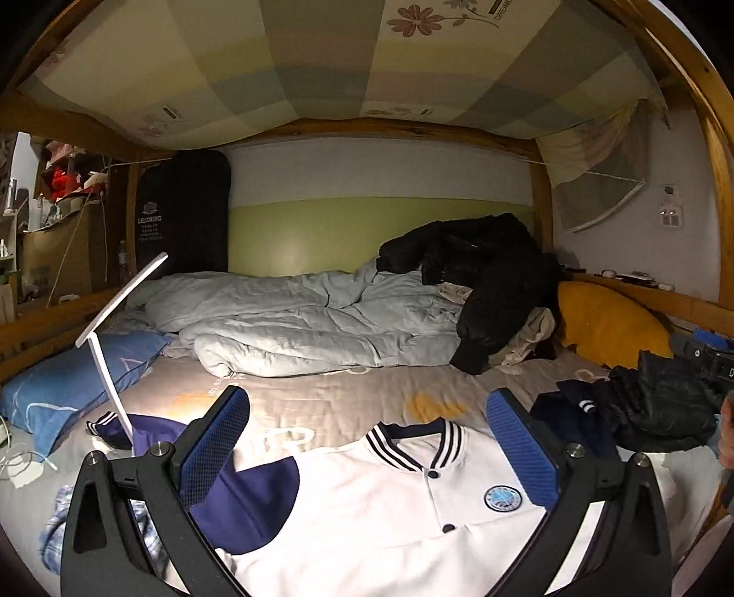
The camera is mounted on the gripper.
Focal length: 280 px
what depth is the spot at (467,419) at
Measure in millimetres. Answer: I'd say 540 millimeters.
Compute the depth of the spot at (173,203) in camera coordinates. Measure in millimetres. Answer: Roughly 939 millimeters.
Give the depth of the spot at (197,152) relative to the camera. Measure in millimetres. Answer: 902 millimeters, roughly.
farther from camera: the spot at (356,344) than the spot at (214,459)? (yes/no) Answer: yes
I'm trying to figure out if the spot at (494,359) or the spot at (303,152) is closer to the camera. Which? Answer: Going with the spot at (494,359).
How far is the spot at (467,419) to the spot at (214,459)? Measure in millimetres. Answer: 570 millimeters
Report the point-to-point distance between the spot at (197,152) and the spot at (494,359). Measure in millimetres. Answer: Approximately 1370 millimeters.
